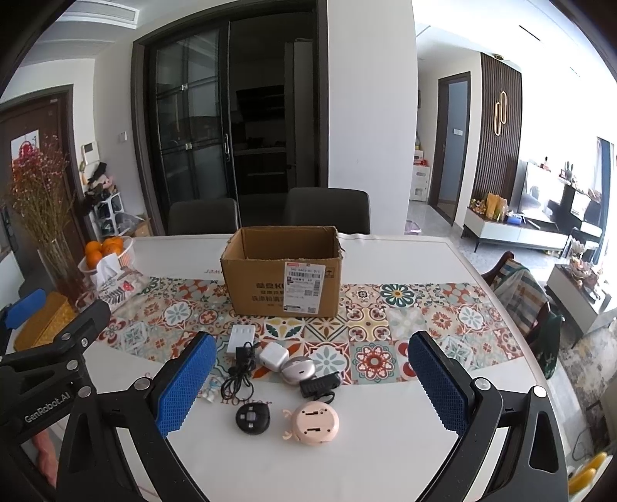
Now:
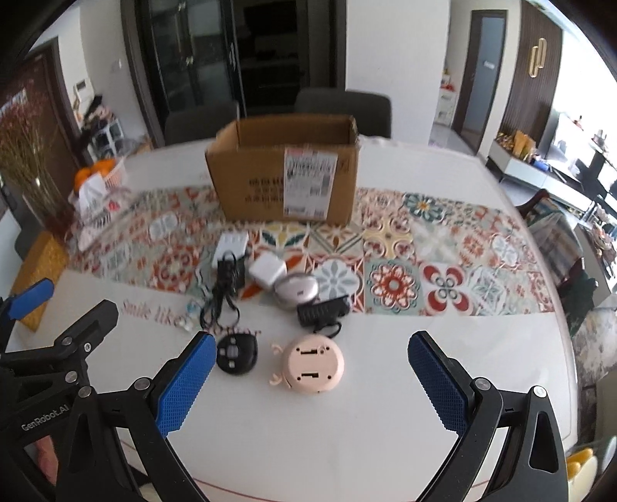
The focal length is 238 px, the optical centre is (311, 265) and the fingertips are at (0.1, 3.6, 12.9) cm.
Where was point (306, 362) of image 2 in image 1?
[310, 421]
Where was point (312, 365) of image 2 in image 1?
[315, 422]
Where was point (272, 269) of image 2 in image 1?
[278, 354]
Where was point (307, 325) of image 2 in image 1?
[308, 396]
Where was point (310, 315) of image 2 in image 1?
[310, 388]
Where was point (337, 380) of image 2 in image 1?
[334, 432]
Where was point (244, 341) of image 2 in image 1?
[259, 408]
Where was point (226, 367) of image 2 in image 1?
[246, 427]
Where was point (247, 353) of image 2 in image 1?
[262, 417]
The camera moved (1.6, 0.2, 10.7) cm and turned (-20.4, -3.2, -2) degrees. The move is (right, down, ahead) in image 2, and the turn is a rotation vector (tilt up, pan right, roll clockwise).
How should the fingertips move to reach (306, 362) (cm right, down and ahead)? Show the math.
Same point in image 1: (310, 421)
Lens distortion: too large to triangulate
Depth ≈ 25.1 cm
Right of the camera ≈ -0.6 cm
Down from the camera ≈ 10.8 cm
From the fingertips = (right, down, depth) - fingertips = (-0.6, 10.8, 25.1) - (0.1, 3.6, 12.9) = (-0.7, 7.2, 12.2) cm
Between the fingers? no
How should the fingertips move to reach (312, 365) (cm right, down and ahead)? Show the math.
Same point in image 1: (315, 422)
Lens distortion: too large to triangulate
Depth ≈ 25.0 cm
Right of the camera ≈ 0.1 cm
Down from the camera ≈ 11.1 cm
From the fingertips = (right, down, depth) - fingertips = (0.1, 11.1, 25.0) - (0.1, 3.6, 12.9) = (0.0, 7.5, 12.1) cm
Between the fingers? no
